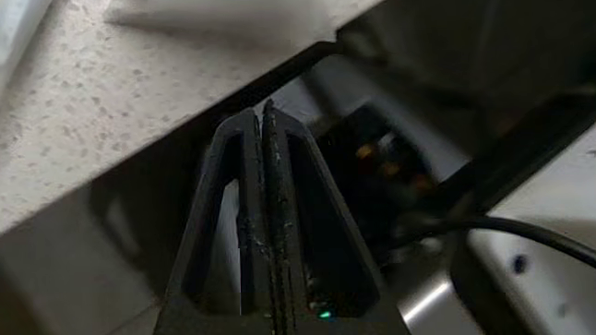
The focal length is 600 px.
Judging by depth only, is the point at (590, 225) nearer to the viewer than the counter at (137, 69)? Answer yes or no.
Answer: No
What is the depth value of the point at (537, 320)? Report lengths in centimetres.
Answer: 33.1 centimetres
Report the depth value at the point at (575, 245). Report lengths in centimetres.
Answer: 29.8 centimetres
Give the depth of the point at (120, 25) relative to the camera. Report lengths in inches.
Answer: 9.3 inches
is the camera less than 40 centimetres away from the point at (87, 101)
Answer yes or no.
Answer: Yes
